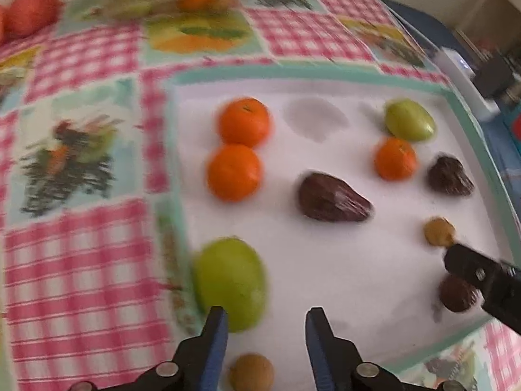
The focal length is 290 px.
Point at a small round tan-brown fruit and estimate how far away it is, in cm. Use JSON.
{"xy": [252, 373], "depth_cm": 13.9}
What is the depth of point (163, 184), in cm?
17.5
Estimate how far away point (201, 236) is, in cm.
16.7
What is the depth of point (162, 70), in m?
0.197
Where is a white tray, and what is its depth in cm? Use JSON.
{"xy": [375, 275], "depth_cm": 17.9}
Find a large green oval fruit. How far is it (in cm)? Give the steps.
Position in the image: (228, 271)
Opposite edges: (223, 238), (238, 331)
Size in the image = sqrt((238 - 223)^2 + (331 - 238)^2) = 94 px
Physical size ≈ 4.5 cm
Distance from the camera = focal length * physical size / size in the image = 290 * 4.5 / 94 = 13.9 cm
